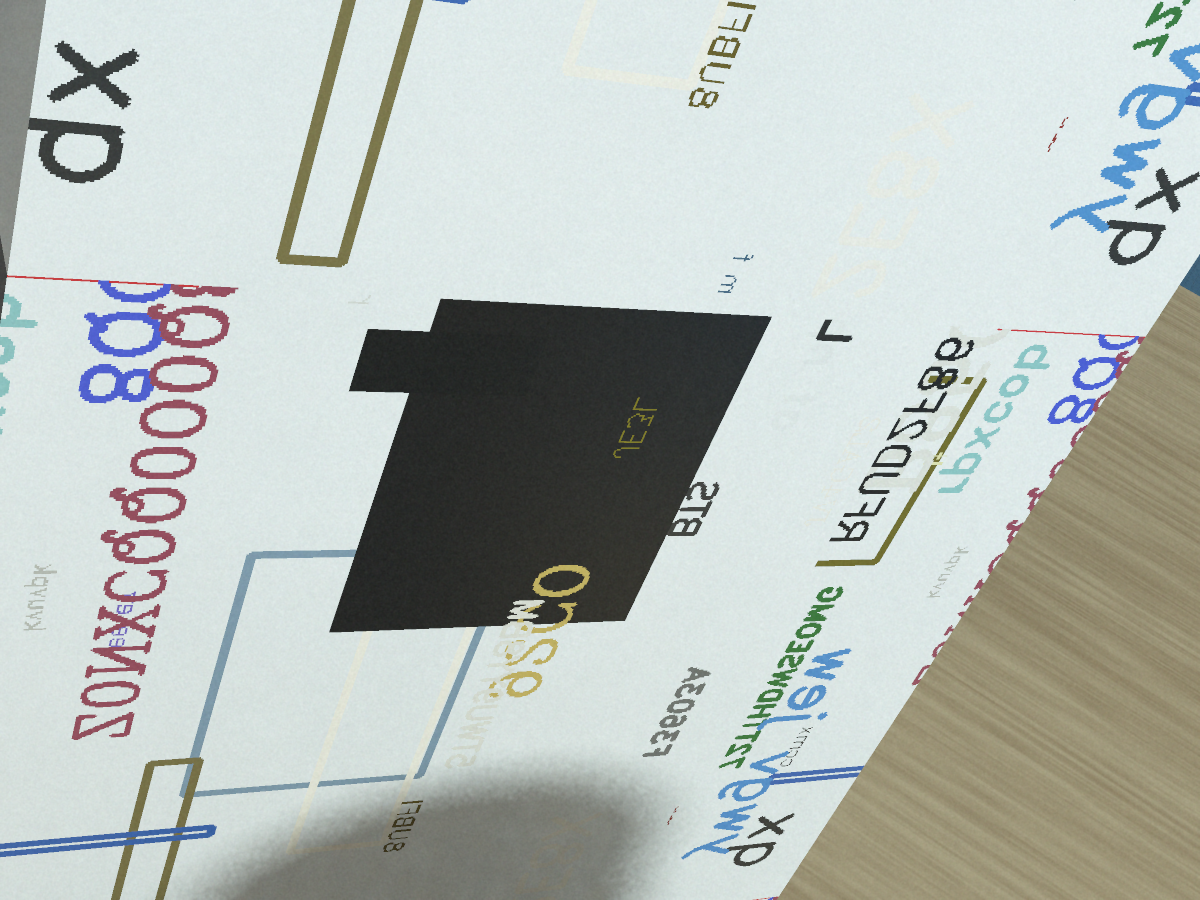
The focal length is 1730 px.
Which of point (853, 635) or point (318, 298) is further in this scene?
point (853, 635)

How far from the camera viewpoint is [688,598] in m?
0.244

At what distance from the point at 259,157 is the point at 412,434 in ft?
0.145

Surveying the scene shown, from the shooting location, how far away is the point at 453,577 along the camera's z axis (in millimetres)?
223

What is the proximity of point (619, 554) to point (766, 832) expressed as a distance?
89 mm

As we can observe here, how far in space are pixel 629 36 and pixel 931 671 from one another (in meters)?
0.282

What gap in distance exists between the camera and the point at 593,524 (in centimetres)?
22.5

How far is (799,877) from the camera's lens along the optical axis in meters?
0.363

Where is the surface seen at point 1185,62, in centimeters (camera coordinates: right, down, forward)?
(6.9, -4.6, 20.3)

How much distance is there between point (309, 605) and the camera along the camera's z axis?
0.713 feet

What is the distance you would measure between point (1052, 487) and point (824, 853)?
17.8 cm

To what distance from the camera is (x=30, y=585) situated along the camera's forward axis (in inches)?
7.82

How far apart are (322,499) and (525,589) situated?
0.036 metres

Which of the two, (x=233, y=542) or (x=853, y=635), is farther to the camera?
(x=853, y=635)

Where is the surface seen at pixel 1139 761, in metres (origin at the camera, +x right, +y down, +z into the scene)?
(0.133, 0.077, 0.427)

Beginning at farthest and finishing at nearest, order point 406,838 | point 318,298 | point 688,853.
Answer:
point 688,853 > point 406,838 > point 318,298

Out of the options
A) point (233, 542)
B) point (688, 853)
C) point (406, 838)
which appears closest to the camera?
point (233, 542)

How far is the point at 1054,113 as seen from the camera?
202 millimetres

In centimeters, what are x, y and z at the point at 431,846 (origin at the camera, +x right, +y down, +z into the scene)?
(-2.6, 6.1, 26.5)

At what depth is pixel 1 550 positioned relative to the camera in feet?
0.635

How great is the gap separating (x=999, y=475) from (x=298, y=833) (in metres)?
0.114

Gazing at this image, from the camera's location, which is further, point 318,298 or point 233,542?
point 233,542

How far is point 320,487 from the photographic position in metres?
0.204
